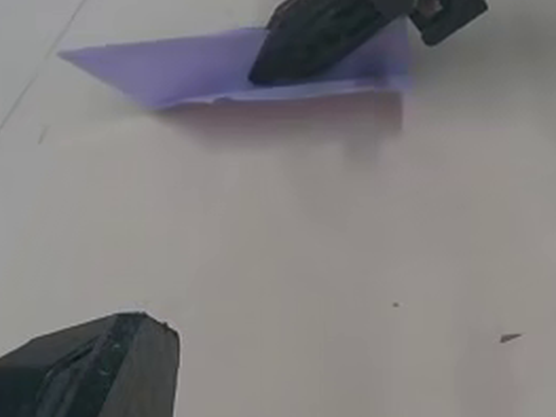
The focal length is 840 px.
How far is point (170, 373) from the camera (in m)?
0.099
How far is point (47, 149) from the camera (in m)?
0.362
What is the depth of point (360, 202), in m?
0.321
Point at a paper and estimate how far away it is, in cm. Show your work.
Location: (184, 70)
Endpoints: (234, 29), (239, 101)
Span in the image = sqrt((239 - 234)**2 + (101 - 29)**2) = 72 px
True span ~ 2.9 cm
Depth = focal length * true span / span in the image = 840 * 2.9 / 72 = 33.8 cm
